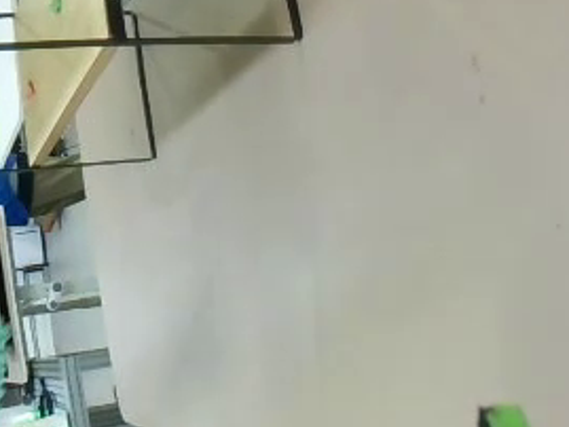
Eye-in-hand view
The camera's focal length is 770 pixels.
What's the z-distance of the surface at (443, 277) from the camera? Answer in centimeters.
Answer: 48.6 centimeters.
Distance between the surface at (140, 142) and the surface at (142, 72) please
Answer in centimeters.
Answer: 9.8 centimeters.
Let me know the depth of the surface at (140, 142). Answer in centimeters.
Answer: 100.9 centimeters.
Which is the more distant of the surface at (142, 72) and the surface at (407, 153)?
Answer: The surface at (142, 72).
